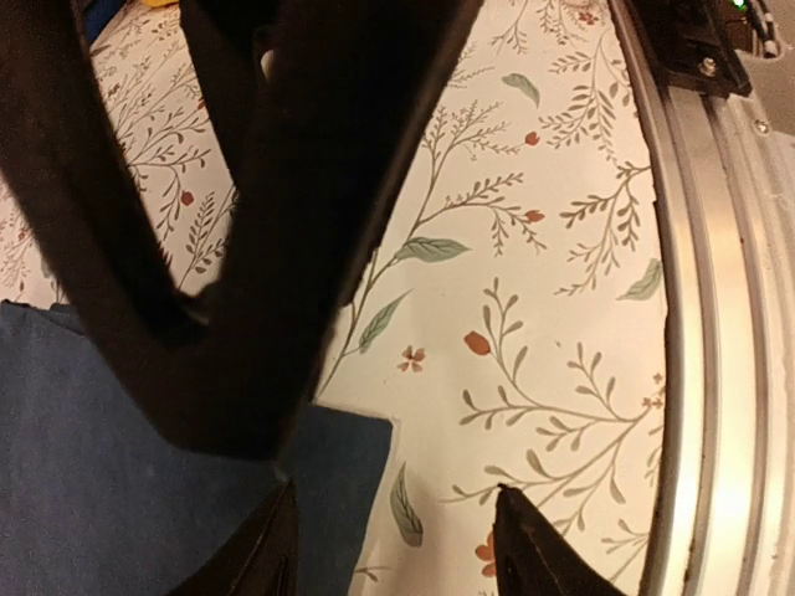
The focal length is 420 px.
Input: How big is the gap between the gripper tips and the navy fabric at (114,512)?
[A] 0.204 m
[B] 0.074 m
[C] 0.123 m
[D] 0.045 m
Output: C
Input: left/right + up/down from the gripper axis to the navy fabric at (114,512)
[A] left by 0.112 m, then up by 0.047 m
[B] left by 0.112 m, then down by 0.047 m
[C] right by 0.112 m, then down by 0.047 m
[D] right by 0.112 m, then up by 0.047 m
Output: B
